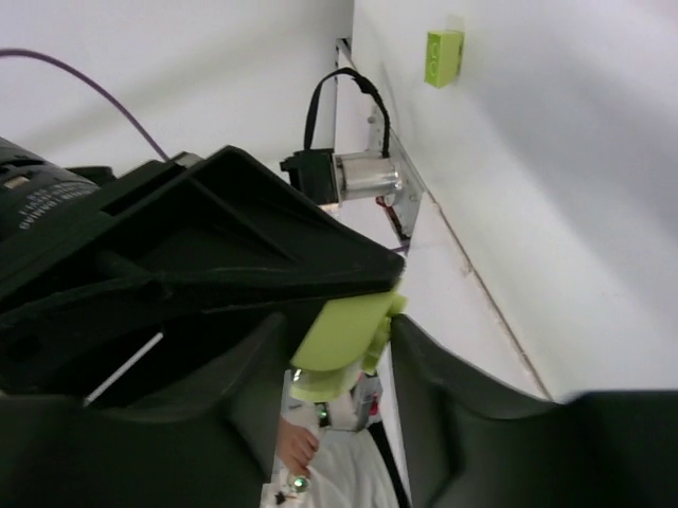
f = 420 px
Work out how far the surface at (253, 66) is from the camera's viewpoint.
It's about 0.79 m away.
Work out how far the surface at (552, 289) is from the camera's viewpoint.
It's about 0.32 m away.
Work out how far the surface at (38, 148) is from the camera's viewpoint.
It's about 0.82 m away.
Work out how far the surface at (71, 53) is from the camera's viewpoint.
It's about 0.70 m away.
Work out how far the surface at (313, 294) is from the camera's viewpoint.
It's about 0.13 m away.
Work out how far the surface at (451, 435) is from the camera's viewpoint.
It's about 0.06 m away.
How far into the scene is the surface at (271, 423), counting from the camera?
About 0.10 m from the camera.
